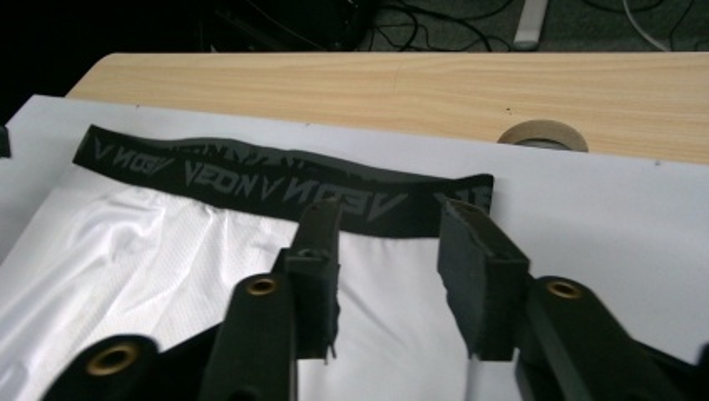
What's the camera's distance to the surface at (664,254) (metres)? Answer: Roughly 0.148m.
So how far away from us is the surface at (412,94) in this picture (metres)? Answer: Roughly 0.263m.
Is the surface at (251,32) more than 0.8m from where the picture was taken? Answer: Yes.
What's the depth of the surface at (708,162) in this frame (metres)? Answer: Roughly 0.172m.
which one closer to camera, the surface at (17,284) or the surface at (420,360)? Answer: The surface at (420,360).
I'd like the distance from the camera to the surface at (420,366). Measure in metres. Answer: Roughly 0.158m.
